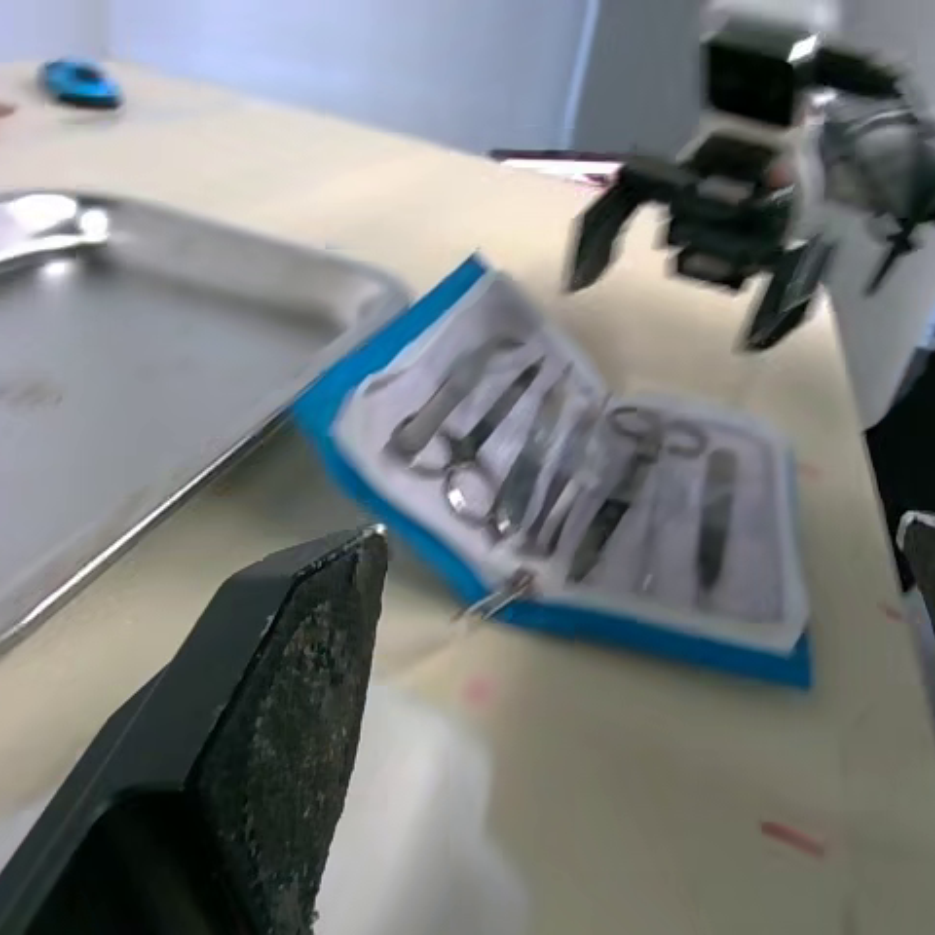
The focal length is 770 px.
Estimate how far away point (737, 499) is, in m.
0.313
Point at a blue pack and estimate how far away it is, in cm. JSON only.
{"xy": [637, 515], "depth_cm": 28.8}
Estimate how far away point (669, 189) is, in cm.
34.6
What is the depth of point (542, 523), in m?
0.268
